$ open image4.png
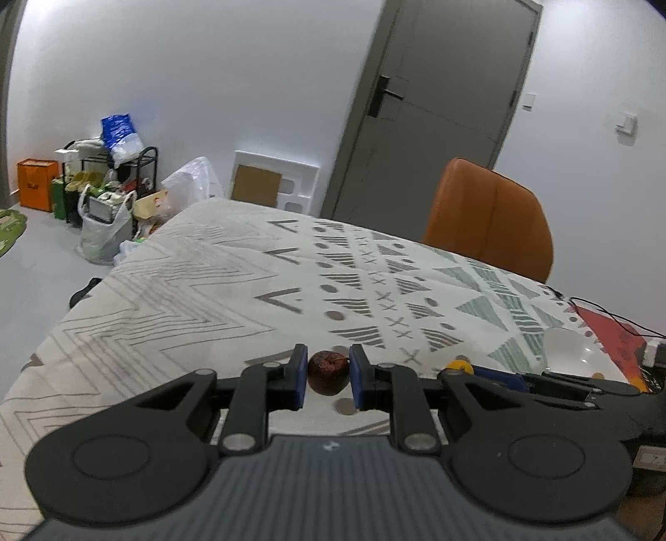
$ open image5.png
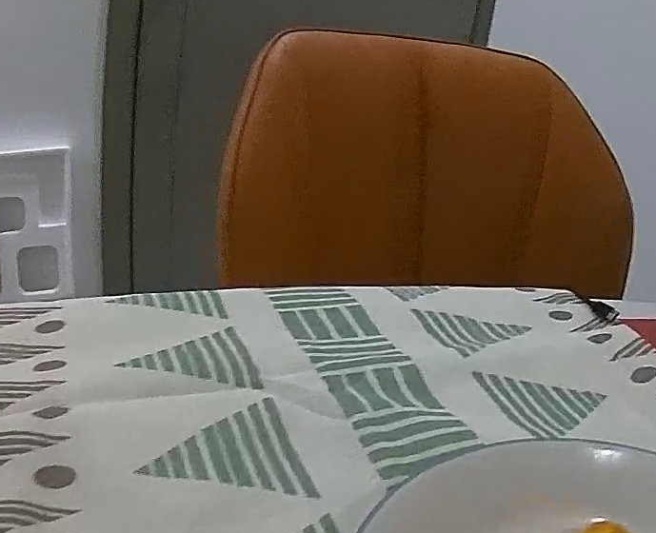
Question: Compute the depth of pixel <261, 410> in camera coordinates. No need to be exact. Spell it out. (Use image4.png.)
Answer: seventy-three millimetres

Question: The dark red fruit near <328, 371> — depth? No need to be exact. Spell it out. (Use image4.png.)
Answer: one hundred thirty millimetres

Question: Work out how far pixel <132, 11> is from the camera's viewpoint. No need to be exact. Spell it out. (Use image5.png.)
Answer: one thousand four hundred eighty-three millimetres

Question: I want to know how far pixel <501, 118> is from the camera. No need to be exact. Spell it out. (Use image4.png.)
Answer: one thousand four hundred thirty-seven millimetres

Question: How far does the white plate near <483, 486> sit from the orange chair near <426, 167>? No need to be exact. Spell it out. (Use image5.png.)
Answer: five hundred fifty-six millimetres

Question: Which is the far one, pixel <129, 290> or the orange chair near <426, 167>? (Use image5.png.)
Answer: pixel <129, 290>

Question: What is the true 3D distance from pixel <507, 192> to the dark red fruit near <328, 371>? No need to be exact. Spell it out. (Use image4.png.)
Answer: eight hundred seventy-seven millimetres

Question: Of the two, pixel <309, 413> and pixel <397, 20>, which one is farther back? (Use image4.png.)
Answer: pixel <397, 20>

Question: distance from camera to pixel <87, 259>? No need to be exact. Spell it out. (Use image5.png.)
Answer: one thousand six hundred fifty-seven millimetres

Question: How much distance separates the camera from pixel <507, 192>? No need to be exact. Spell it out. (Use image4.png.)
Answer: seven hundred seventy-five millimetres

